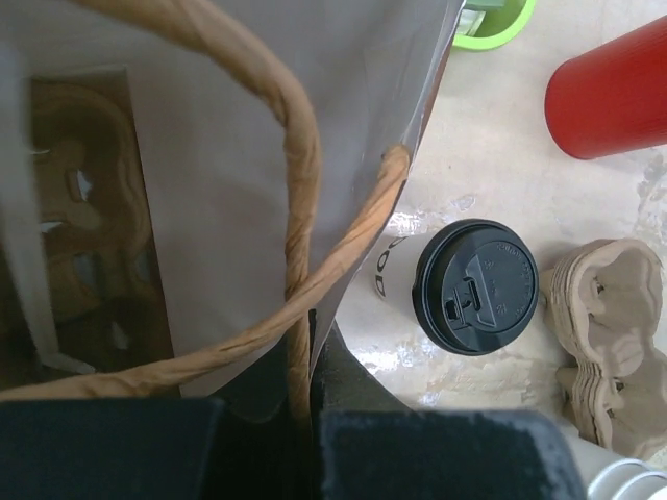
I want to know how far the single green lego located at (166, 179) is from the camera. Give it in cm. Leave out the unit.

No single green lego visible

Nearer to camera: the spot at (134, 230), or the spot at (328, 349)?

spot at (328, 349)

Compare the black lid with the spot at (587, 385): which one is closer to the camera?

black lid

Locate a carrier with one point.

(73, 208)

